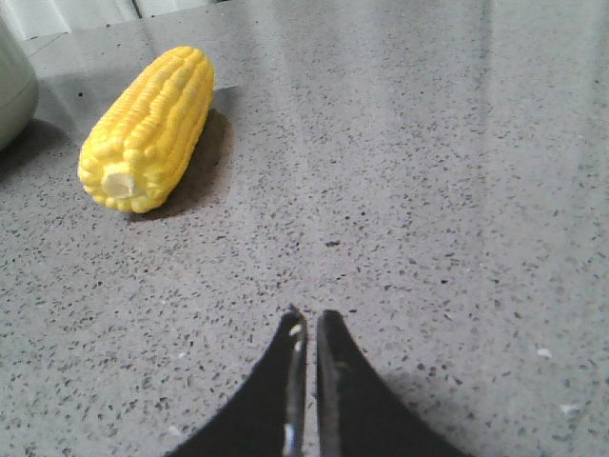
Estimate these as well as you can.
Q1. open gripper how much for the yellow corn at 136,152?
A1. ~5 centimeters

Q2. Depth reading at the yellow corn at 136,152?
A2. ~22 centimeters

